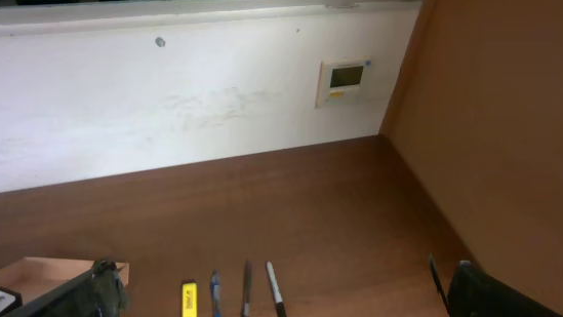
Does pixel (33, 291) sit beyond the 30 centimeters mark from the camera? Yes.
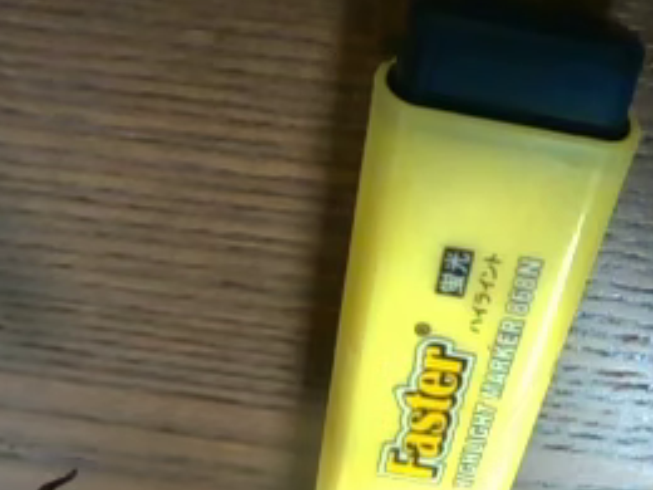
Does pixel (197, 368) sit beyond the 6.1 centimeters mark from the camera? Yes.
